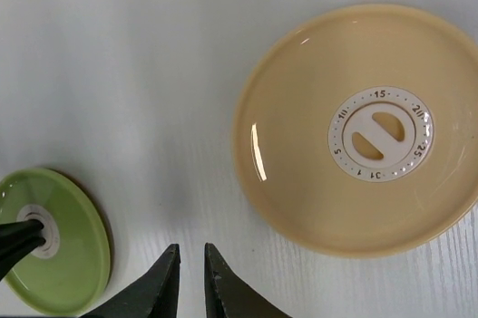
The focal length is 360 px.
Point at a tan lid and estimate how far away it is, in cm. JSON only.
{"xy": [360, 143], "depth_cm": 16.4}
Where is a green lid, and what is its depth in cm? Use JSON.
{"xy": [63, 278], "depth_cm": 26.7}
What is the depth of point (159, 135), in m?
0.22
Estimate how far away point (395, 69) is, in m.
0.15
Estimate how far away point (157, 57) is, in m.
0.21
